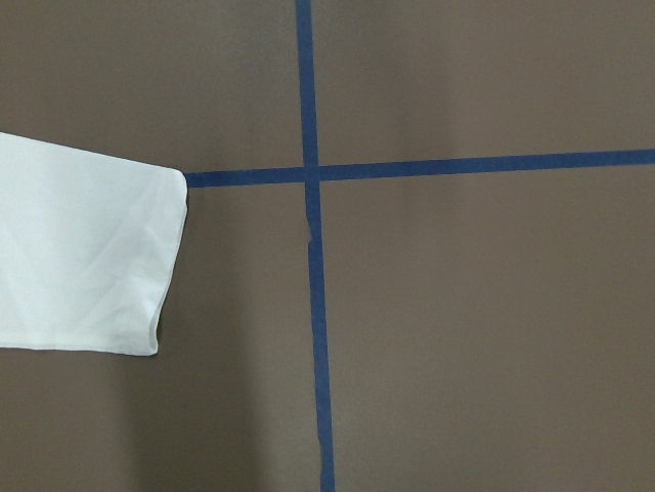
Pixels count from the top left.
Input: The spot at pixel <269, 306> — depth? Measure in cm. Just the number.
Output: 32.0
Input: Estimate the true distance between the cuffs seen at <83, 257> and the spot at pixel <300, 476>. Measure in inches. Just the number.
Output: 8.2
